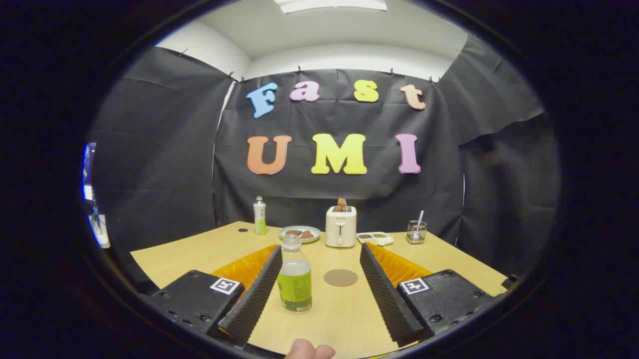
I'm wondering how far the round coaster at column 341, row 277 is from the light wooden table at column 209, row 254. Answer: ~425 millimeters
Need the farther of the toaster at column 340, row 227 and the light wooden table at column 209, row 254 from the camera. Answer: the toaster
Depth estimate for the juice bottle at column 295, row 279, please. Answer: ~189 millimeters
How far does the spot at pixel column 299, row 255 sit from the juice bottle at column 295, row 279? Answer: ~45 millimeters
Depth-wise, which is further back, the spot at pixel column 284, row 80 or the round coaster at column 341, row 277? Answer: the spot at pixel column 284, row 80
Of the spot at pixel column 331, row 301 and the spot at pixel column 381, row 235, is the latter farther from the camera? Answer: yes
Give the 3D distance separating the spot at pixel column 399, row 129 and the spot at pixel column 399, row 131. Answer: ~21 millimeters
Say the depth of the spot at pixel column 399, row 131. Answer: ~906 millimeters
